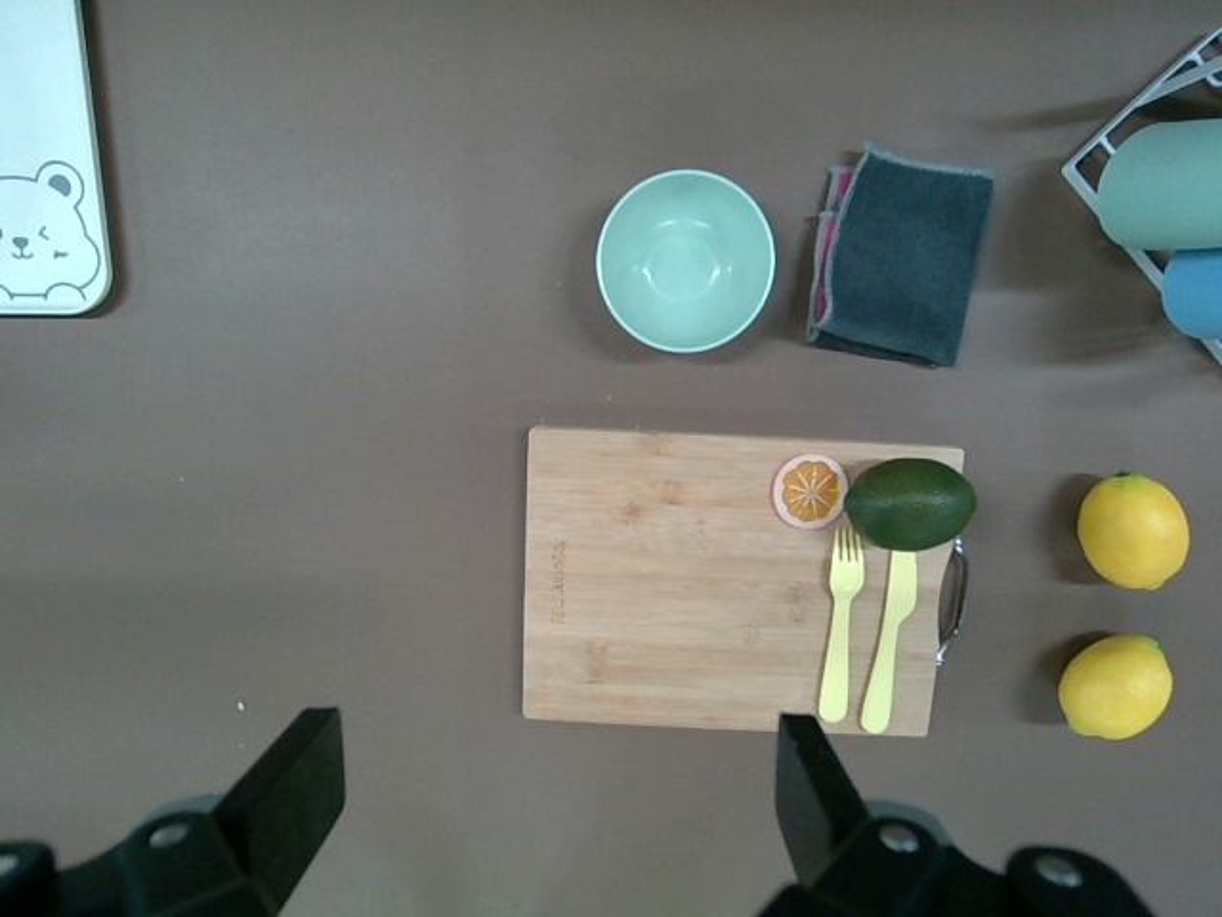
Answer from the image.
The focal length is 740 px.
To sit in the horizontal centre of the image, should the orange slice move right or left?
Left
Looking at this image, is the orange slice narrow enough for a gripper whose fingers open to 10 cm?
Yes
